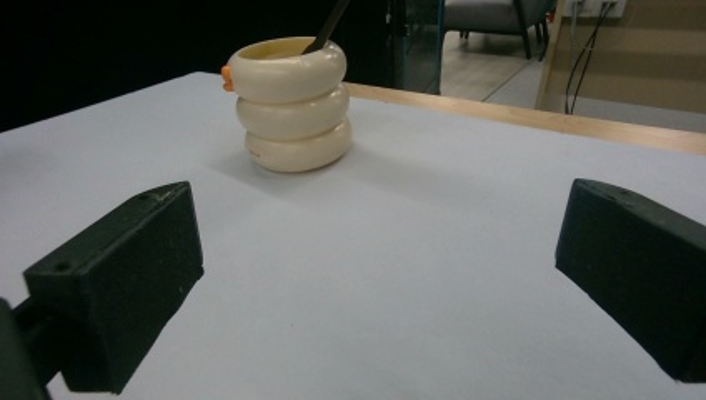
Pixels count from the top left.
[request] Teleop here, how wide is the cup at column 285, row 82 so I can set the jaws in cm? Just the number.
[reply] 9.6
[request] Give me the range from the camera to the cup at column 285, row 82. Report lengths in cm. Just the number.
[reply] 27.8
